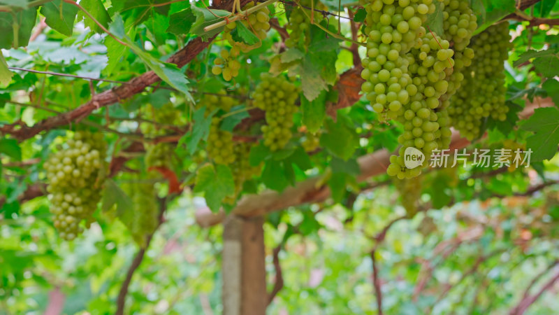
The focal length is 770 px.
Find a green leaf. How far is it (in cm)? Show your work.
Pixel: (163, 69)
Edges: (122, 38), (193, 100)
Size in the image = √((193 - 122)² + (100 - 38)²) = 94 px
Physical size ≈ 14.7 cm
Depth = focal length × physical size / size in the image = 770 × 14.7 / 94 = 120.4 cm
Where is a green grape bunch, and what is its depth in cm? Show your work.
Pixel: (482, 83)
Edges: (467, 138), (500, 23)
Size in the image = √((500 - 467)² + (138 - 23)²) = 120 px
Physical size ≈ 21.9 cm
Depth = focal length × physical size / size in the image = 770 × 21.9 / 120 = 140.5 cm
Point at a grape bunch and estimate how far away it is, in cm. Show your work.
Pixel: (424, 103)
Edges: (410, 177), (437, 36)
Size in the image = √((437 - 410)² + (177 - 36)²) = 144 px
Physical size ≈ 20.6 cm
Depth = focal length × physical size / size in the image = 770 × 20.6 / 144 = 110.2 cm
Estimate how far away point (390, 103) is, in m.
1.05
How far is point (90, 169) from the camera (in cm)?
166.0
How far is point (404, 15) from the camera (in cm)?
107.5
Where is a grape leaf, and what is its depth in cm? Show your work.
Pixel: (214, 184)
Edges: (212, 165), (217, 211)
Size in the image = √((217 - 212)² + (211 - 165)²) = 46 px
Physical size ≈ 9.8 cm
Depth = focal length × physical size / size in the image = 770 × 9.8 / 46 = 164.0 cm
